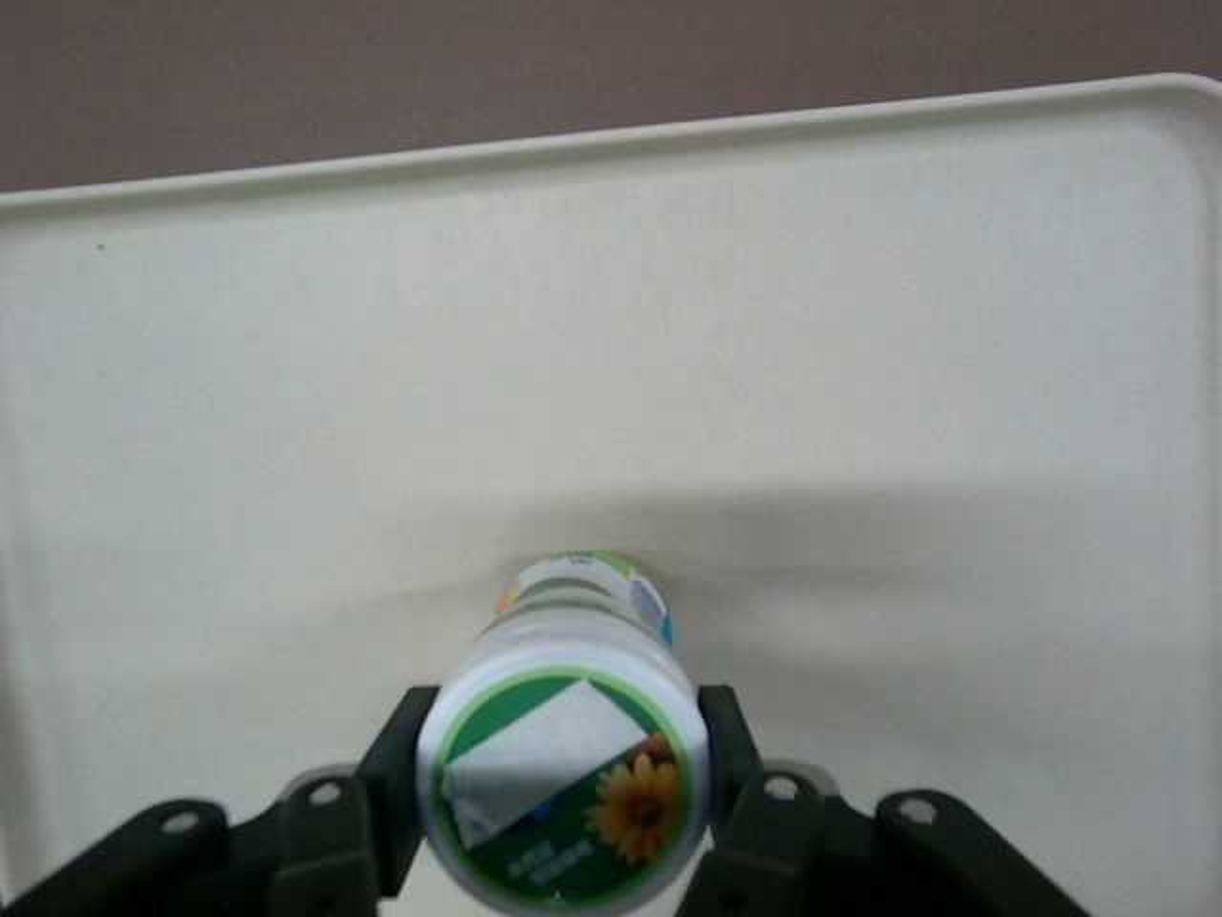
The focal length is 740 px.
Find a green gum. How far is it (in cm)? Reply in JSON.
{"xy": [566, 795], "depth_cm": 12.9}
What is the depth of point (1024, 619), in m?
0.223
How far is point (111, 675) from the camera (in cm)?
22.7
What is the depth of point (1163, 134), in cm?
20.7
